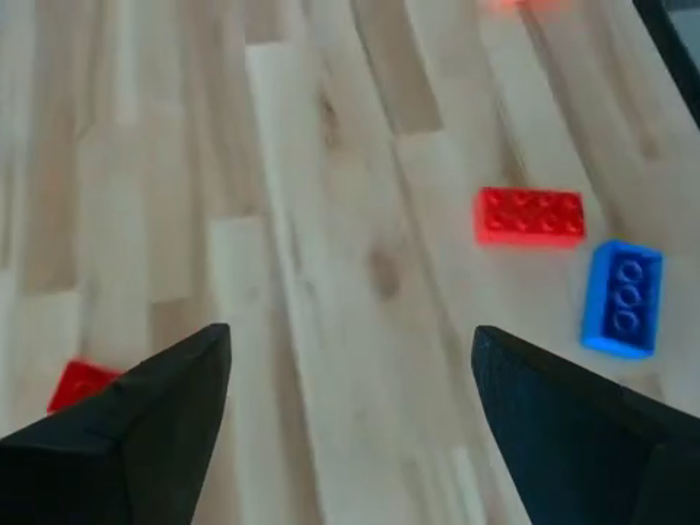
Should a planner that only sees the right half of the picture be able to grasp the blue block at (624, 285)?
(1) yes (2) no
(1)
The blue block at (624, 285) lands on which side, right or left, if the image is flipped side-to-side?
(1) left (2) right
(1)
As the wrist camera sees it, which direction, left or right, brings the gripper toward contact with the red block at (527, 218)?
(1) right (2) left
(1)
